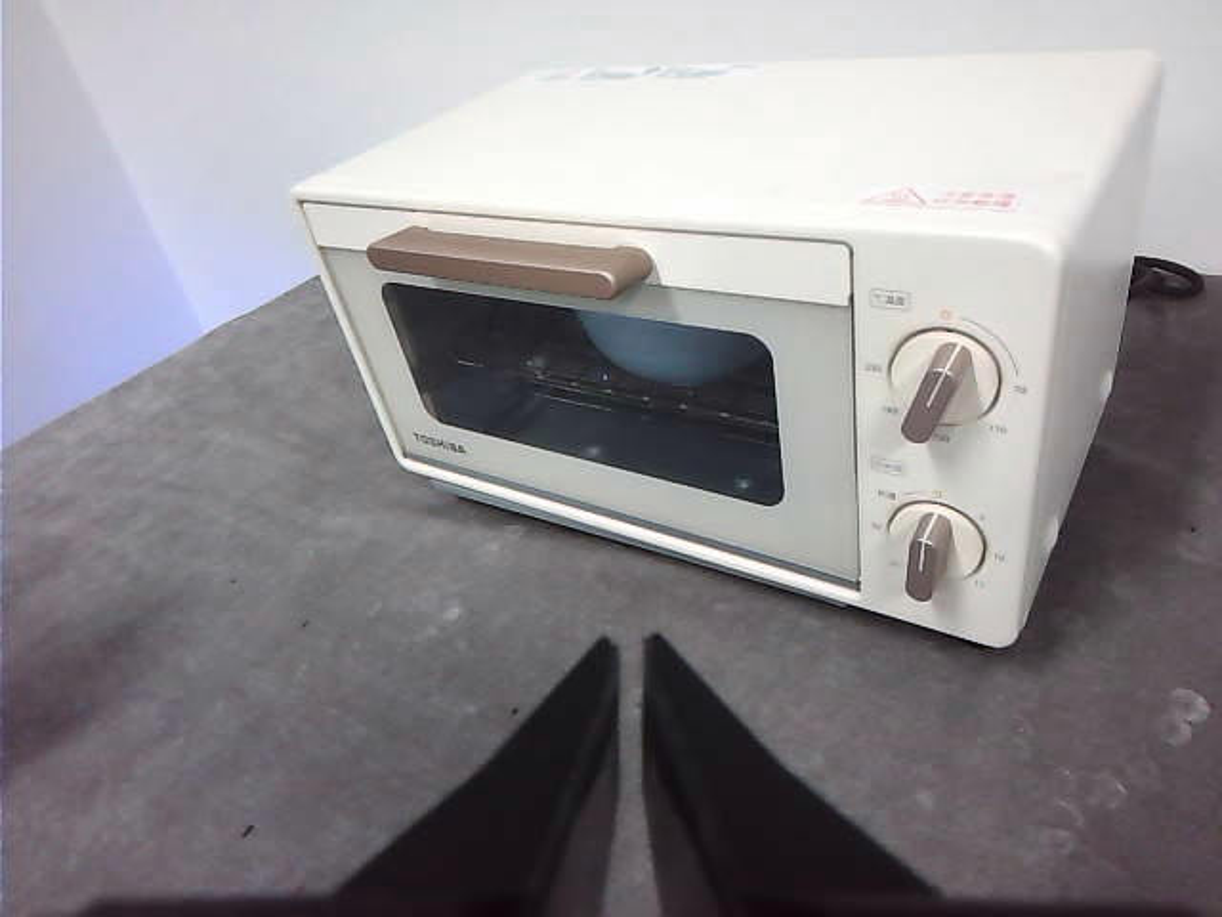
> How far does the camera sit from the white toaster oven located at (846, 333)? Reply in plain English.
About 0.308 metres.
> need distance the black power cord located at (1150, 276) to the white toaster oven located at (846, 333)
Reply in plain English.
approx 0.424 metres
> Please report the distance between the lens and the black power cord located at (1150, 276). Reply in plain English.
0.607 metres.
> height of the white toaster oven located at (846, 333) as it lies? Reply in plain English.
I'd say 0.204 metres.
